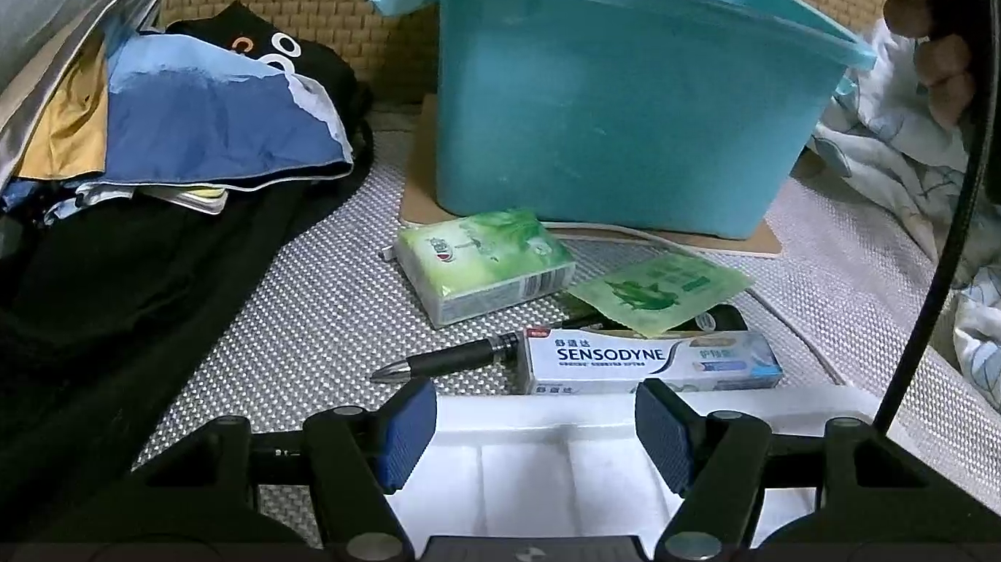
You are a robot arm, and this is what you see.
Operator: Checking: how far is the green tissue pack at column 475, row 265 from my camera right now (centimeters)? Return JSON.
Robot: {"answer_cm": 25.2}
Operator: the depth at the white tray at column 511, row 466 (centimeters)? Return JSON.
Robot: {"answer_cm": 18.7}
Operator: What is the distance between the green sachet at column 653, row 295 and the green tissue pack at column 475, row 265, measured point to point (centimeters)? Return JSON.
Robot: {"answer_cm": 8.9}
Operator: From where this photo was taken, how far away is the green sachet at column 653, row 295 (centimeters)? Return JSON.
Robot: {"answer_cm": 26.8}
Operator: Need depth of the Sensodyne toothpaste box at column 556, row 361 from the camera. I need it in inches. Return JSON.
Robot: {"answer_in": 8.5}
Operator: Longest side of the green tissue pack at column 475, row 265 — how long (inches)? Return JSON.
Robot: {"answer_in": 3.0}
